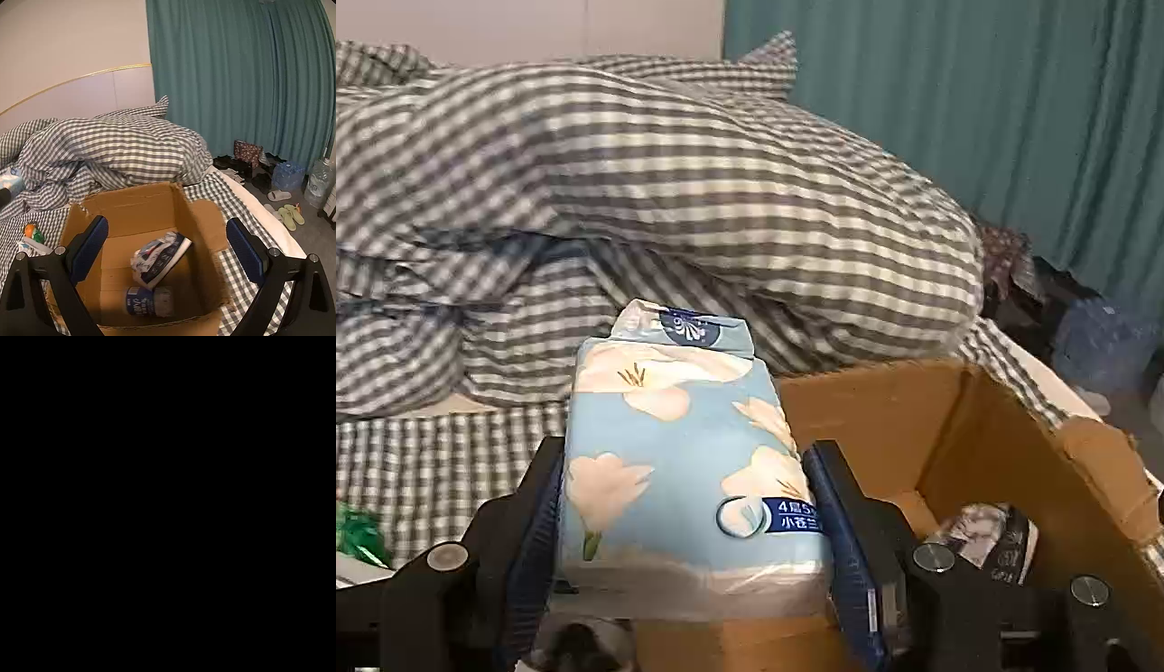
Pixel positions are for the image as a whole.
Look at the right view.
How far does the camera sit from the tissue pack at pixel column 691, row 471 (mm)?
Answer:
Approx. 104 millimetres
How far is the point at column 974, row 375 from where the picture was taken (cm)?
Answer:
Approx. 39.5 centimetres
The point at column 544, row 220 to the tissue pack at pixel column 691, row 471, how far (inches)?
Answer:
Approx. 15.1 inches
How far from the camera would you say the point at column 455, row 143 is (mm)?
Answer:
Approx. 374 millimetres
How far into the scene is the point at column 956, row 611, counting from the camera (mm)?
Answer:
Approx. 70 millimetres
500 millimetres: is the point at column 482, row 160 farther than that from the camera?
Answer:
No
